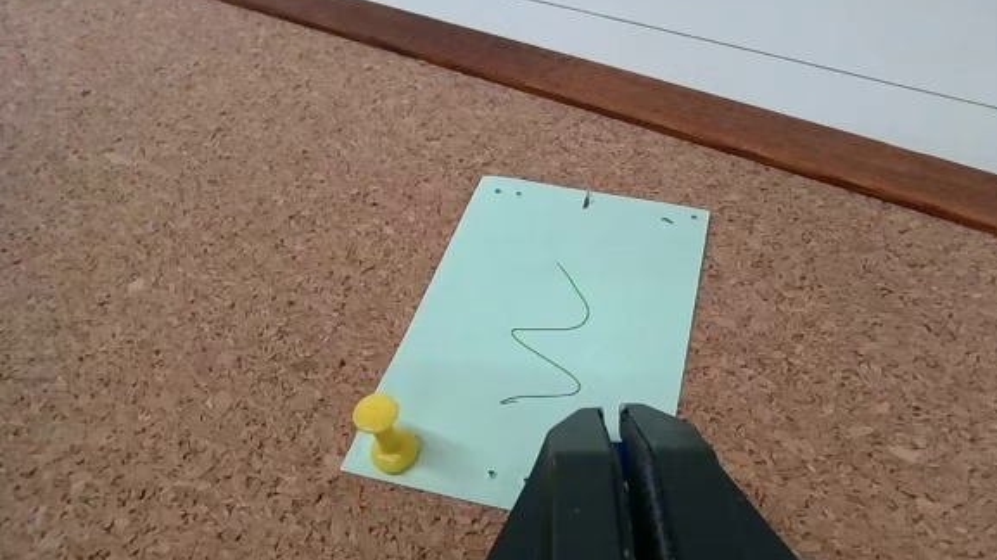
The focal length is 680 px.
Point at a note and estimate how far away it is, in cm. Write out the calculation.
Position in the image: (553, 336)
Endpoints: (413, 316), (682, 377)
Size in the image = sqrt((682 - 413)**2 + (377 - 316)**2) = 276 px
Actual size ~ 5.1 cm
Depth = focal length * actual size / size in the image = 680 * 5.1 / 276 = 12.6 cm
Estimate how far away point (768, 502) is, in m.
0.103
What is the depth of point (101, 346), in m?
0.124
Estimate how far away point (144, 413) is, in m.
0.115
